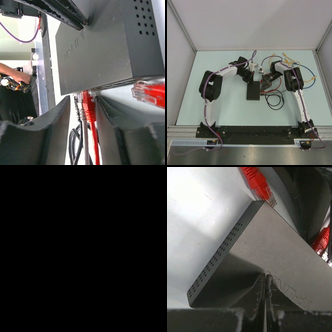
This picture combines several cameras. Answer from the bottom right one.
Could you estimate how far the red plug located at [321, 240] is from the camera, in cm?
18.1 cm.
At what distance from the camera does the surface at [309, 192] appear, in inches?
5.7 in.
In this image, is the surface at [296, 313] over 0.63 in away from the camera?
Yes.
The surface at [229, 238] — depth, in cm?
14.9 cm.
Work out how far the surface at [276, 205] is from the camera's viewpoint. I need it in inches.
6.7 in.
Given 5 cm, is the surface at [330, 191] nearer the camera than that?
No.
